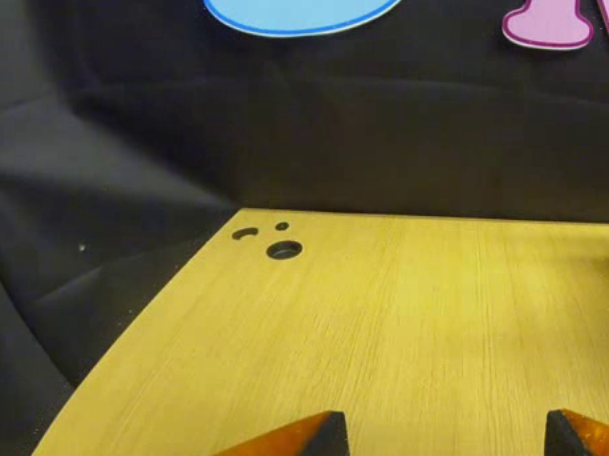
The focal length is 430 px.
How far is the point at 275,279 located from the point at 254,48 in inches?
13.95

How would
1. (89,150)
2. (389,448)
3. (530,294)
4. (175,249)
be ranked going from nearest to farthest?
1. (389,448)
2. (530,294)
3. (89,150)
4. (175,249)

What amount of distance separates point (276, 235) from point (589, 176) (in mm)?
499

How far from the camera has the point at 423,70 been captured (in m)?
0.499

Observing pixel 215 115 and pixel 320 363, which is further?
pixel 215 115

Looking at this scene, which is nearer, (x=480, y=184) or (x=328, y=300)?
(x=328, y=300)

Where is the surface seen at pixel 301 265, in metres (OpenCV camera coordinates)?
(-0.005, 0.059, 0.592)

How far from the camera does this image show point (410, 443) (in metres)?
0.305

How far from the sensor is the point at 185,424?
1.149ft

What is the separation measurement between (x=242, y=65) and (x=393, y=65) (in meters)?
0.212

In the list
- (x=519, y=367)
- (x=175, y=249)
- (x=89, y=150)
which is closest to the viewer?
(x=519, y=367)

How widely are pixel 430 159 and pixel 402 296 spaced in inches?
9.05

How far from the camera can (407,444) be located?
30.4 cm

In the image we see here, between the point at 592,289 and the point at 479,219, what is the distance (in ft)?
0.805

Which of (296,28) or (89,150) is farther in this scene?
(89,150)

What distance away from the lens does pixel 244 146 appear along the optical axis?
0.648 metres

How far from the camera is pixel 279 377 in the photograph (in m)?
0.403

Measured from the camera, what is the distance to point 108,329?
2.422ft

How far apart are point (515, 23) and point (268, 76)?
33.7 cm

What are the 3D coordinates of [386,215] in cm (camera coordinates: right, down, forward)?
(13.7, -2.4, 69.7)

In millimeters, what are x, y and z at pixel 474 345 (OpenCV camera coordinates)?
(172, 142, 403)

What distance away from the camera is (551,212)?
576 mm

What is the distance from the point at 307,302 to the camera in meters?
0.513
